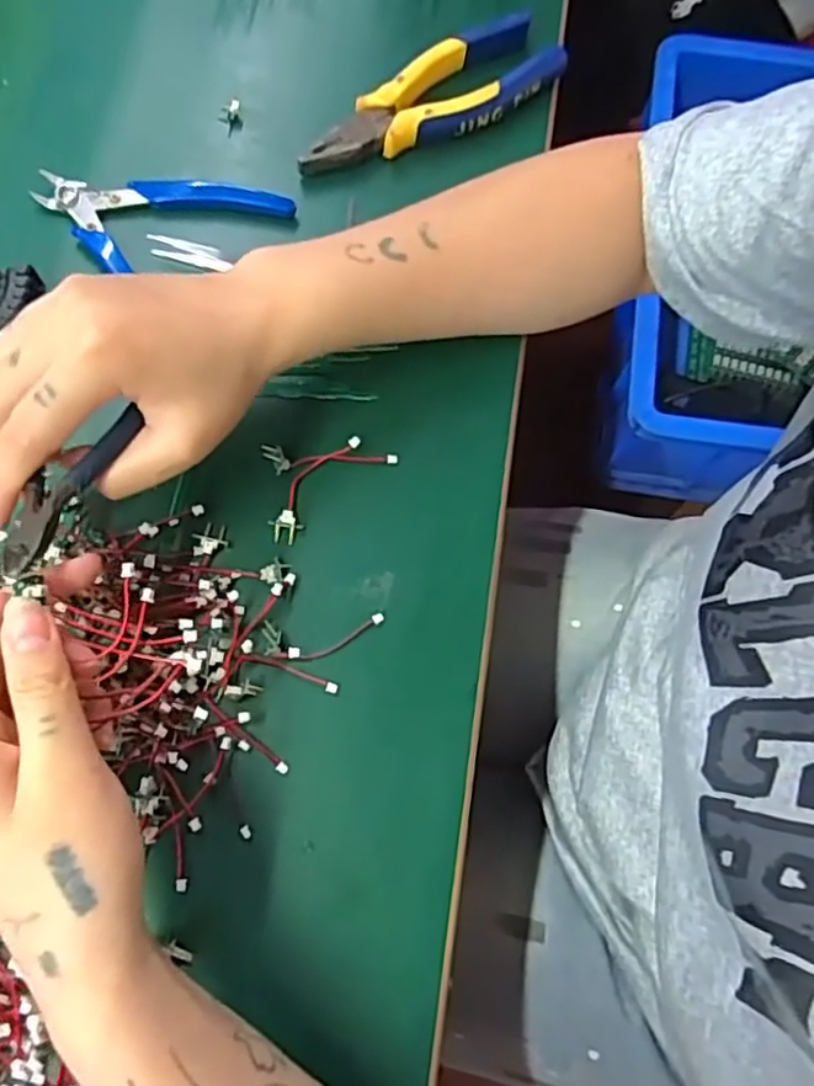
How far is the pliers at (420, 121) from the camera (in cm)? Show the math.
Opposite edges: (298, 159), (566, 55)
True span across the line of sight ~ 15.9 cm
Span in the image = sqrt((566 - 298)**2 + (159 - 55)**2) = 287 px
Focal length ~ 750 px
Distance from the camera = focal length * true span / span in the image = 750 * 15.9 / 287 = 41.6 cm
